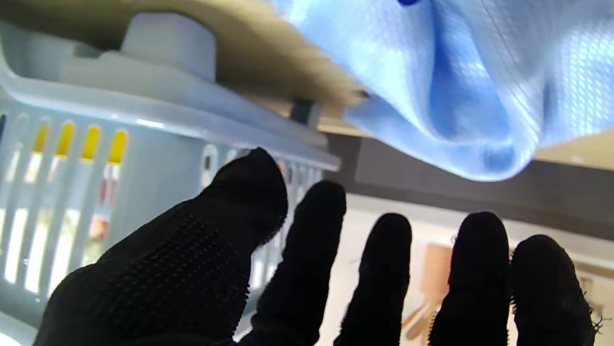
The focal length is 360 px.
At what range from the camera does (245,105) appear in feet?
0.81

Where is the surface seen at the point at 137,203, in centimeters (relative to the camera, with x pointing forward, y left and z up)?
(19.8, 9.0, -1.7)

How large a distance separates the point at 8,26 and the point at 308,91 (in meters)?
0.21

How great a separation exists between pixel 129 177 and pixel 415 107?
152mm

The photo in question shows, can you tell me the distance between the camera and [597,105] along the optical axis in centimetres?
15.5

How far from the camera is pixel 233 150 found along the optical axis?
243mm

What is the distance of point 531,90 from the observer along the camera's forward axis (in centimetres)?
14.5

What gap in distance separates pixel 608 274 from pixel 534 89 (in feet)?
1.42

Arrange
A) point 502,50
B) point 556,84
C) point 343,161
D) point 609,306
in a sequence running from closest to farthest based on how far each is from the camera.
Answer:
point 502,50 → point 556,84 → point 609,306 → point 343,161

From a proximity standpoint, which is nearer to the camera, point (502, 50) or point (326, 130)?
point (502, 50)

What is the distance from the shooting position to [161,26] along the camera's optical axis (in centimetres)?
21.9

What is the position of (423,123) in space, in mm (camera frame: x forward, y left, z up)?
(178, -58, 24)

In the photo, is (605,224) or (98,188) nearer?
(98,188)

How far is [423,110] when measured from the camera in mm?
173

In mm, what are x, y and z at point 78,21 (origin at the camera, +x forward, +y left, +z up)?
(269, 157, 104)

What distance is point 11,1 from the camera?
0.832 ft

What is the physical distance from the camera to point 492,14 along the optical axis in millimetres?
117

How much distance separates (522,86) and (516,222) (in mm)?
404

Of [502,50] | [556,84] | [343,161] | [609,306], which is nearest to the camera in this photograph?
[502,50]

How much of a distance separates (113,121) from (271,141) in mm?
96

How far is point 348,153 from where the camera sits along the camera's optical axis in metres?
0.61

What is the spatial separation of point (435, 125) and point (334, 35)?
0.07 m

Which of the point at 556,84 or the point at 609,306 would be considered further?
the point at 609,306
